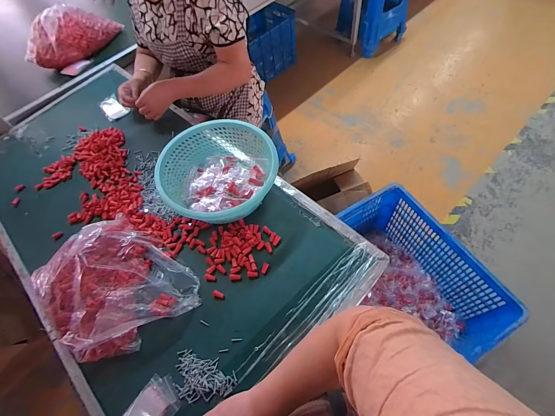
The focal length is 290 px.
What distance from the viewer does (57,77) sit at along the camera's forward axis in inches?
46.15

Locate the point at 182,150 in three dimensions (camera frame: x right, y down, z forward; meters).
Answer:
(-0.237, -0.143, 0.718)

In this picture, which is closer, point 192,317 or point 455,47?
point 192,317

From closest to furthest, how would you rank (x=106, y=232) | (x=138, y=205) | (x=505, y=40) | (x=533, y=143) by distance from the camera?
(x=106, y=232) → (x=138, y=205) → (x=533, y=143) → (x=505, y=40)

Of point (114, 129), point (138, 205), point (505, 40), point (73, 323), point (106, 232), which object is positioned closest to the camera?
point (73, 323)

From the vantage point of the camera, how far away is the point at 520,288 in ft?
4.618

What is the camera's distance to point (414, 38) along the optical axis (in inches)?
88.57

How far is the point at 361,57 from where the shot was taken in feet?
6.929

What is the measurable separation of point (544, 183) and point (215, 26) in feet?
5.648

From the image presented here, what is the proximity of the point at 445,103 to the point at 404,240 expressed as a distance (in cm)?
112.0

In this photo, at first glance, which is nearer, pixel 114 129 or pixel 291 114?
pixel 114 129

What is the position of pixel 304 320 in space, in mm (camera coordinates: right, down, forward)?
(53, 220, 559)

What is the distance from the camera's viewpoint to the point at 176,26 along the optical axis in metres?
0.857

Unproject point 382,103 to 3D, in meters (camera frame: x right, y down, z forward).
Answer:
(0.685, -0.683, 1.875)

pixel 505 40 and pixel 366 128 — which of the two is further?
pixel 505 40

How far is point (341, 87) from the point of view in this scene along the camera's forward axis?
196.1 centimetres

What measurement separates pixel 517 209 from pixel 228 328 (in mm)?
1573

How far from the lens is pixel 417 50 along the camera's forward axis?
2.182m

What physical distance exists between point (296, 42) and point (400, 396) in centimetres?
246.7

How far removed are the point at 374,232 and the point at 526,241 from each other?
2.449 ft

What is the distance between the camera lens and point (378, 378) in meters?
0.252

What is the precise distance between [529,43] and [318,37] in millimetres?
1441

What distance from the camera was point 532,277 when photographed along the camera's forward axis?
138.5 centimetres
